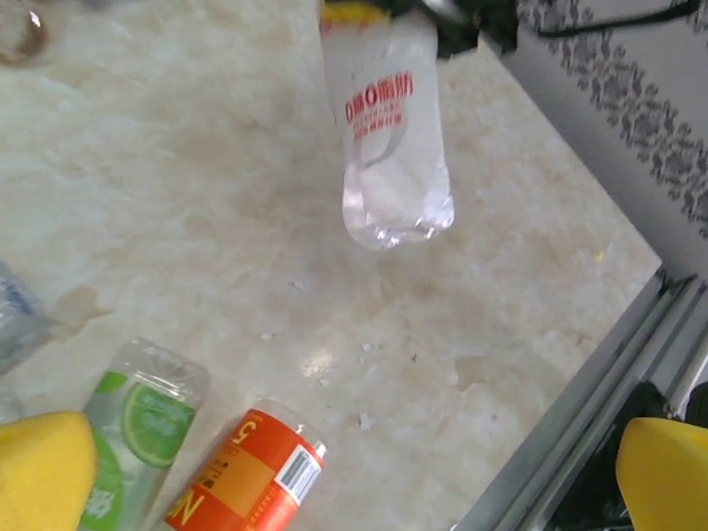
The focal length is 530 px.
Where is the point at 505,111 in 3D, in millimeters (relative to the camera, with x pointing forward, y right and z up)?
(640, 186, 189)

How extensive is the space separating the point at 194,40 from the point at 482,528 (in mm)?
478

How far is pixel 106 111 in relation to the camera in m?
0.41

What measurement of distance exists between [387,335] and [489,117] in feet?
1.07

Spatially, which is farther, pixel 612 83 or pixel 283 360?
pixel 612 83

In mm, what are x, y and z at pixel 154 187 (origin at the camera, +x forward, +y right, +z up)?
(399, -152, 59)

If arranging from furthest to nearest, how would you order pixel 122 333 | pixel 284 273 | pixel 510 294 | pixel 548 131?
pixel 548 131 → pixel 510 294 → pixel 284 273 → pixel 122 333

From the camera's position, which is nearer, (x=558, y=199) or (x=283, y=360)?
(x=283, y=360)

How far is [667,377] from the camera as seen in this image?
22.30 inches

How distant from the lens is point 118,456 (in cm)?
26.8

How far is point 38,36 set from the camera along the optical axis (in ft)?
1.33

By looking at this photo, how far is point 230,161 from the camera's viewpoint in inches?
17.23

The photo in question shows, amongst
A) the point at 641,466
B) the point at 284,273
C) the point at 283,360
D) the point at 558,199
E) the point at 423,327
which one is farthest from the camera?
the point at 558,199

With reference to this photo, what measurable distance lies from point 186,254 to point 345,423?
0.559 feet

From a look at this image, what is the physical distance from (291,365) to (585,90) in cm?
53.1

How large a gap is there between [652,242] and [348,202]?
566mm

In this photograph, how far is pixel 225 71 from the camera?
1.558ft

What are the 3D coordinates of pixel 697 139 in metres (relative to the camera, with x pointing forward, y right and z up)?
(0.602, 0.399, 0.146)

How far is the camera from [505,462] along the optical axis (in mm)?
434

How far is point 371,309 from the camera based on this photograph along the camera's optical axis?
1.436 ft

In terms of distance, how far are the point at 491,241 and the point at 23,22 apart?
0.45 meters

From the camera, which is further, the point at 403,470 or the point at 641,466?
the point at 403,470

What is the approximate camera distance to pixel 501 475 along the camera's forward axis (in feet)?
1.40
